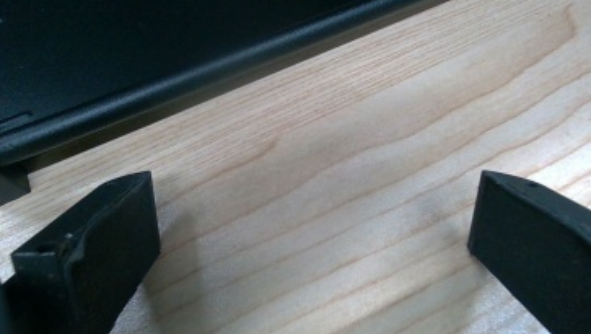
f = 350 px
Question: Which is closer to the camera if you compare pixel (x=385, y=48) and pixel (x=39, y=74)?
A: pixel (x=385, y=48)
B: pixel (x=39, y=74)
Answer: B

Question: How far away does pixel (x=8, y=59) sit from the point where this was shot?
A: 6 cm
B: 3 cm
C: 10 cm
D: 2 cm
Answer: C

Question: What's the range from the camera to pixel (x=246, y=69)?
A: 3 cm
B: 11 cm
C: 6 cm
D: 20 cm
Answer: B

